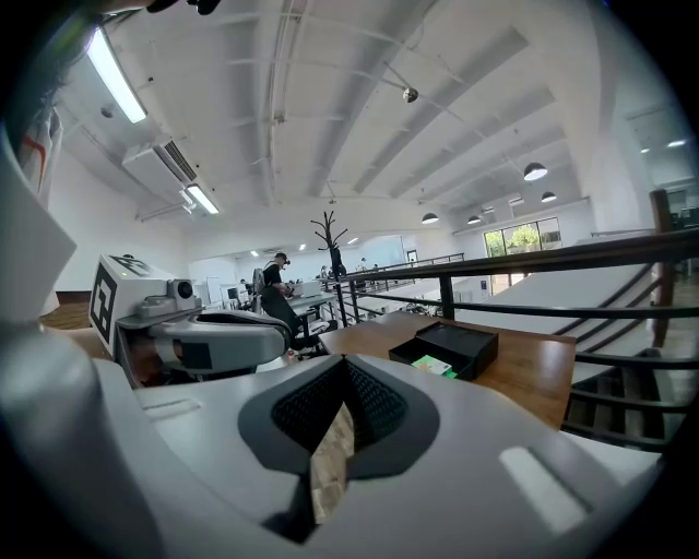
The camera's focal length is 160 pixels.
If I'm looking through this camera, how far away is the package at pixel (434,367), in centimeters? 40.1 cm.
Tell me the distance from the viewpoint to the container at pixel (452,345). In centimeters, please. 42.9 cm.
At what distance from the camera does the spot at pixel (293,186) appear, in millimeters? 3906 mm.
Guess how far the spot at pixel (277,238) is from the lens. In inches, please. 173.8 in.
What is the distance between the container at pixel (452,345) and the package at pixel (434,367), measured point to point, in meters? 0.093 m.
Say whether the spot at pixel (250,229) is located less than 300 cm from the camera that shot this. No.
